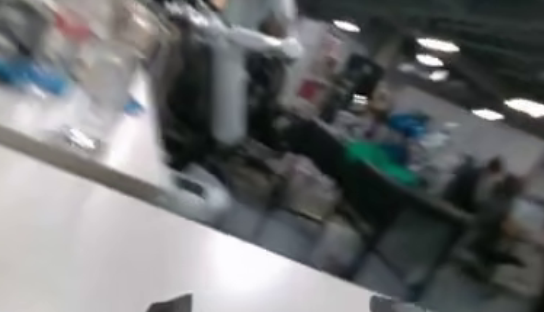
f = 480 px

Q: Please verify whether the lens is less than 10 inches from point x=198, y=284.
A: nope
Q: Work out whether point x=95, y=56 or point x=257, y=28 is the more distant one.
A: point x=257, y=28
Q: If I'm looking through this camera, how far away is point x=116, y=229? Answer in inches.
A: 19.6 inches
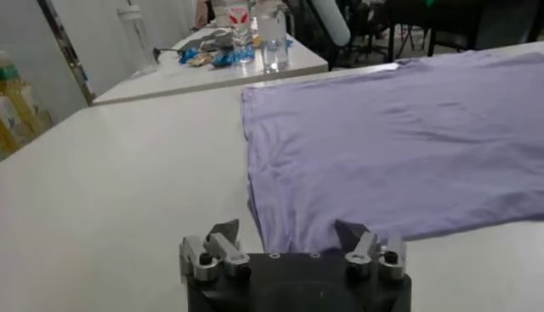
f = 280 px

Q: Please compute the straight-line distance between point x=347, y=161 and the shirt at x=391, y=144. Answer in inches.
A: 2.4 inches
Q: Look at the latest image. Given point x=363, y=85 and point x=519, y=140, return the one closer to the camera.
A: point x=519, y=140
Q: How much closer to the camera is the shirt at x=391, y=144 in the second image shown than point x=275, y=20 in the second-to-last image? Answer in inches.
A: 68.3 inches
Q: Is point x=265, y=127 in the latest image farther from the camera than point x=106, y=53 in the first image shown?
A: nope
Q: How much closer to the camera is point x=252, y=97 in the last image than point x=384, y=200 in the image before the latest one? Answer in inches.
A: 68.7 inches
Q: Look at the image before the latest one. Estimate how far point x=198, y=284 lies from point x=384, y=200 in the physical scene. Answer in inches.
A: 73.0 inches
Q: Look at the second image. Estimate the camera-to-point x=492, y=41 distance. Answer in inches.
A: 75.9 inches
